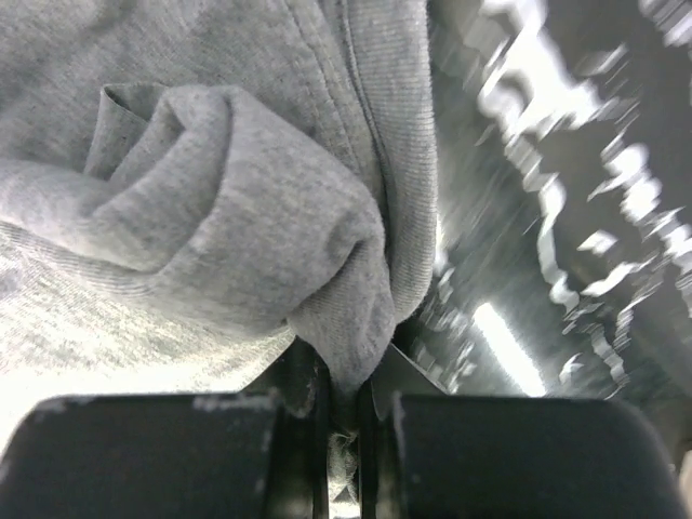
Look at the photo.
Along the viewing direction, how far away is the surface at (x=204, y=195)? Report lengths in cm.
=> Its depth is about 8.7 cm.
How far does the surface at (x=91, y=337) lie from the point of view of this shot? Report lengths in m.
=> Somewhere near 0.125 m.
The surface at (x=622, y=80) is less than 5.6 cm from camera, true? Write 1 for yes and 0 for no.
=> 0
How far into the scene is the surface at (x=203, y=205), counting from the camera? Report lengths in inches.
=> It's about 3.4 in away.
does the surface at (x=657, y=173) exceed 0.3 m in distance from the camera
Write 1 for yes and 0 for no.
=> 0
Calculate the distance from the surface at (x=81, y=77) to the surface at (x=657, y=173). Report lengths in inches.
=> Best guess: 6.7 in.
